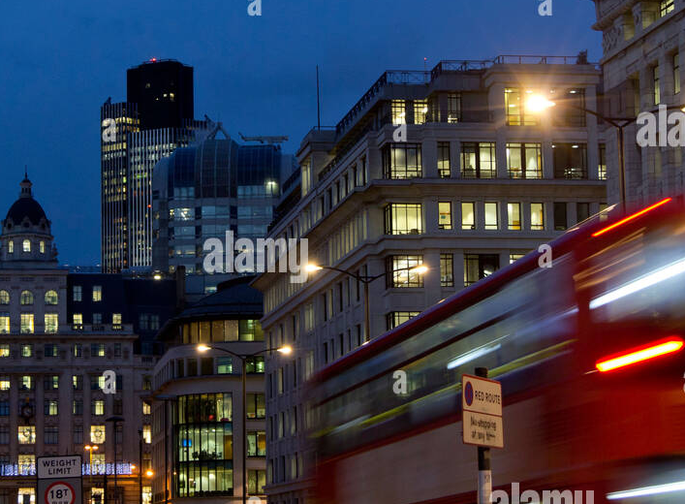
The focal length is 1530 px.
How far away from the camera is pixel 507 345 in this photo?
14253 mm

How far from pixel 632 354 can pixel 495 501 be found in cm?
277

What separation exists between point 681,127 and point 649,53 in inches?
208

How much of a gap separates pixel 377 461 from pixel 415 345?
4.87ft

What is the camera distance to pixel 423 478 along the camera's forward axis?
16.0m

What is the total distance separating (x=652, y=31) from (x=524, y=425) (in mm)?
58941

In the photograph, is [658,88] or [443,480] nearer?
[443,480]

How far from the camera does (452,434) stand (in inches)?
602

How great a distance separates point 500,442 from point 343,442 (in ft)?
19.1

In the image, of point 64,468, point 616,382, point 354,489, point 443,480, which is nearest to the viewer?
point 616,382

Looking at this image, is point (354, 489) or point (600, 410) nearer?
point (600, 410)

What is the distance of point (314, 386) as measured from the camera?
2159 centimetres

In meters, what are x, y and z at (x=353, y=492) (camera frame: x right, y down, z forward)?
(0.13, 2.91, 18.40)

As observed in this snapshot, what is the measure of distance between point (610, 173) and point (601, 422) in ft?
206

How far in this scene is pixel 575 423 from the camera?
12.4 metres

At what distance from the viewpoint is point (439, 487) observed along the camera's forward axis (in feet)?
51.0

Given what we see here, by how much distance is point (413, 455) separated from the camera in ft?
54.0

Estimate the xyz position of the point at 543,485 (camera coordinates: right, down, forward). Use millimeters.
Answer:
(1689, 1966, 12934)

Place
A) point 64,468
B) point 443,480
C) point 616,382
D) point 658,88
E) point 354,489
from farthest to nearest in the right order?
point 658,88 > point 64,468 > point 354,489 > point 443,480 > point 616,382

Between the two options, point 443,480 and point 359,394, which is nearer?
point 443,480

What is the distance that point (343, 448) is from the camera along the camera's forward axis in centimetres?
1905

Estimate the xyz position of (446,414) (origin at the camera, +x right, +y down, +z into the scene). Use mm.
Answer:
(1051, 1649, 15547)

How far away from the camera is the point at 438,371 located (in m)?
16.0
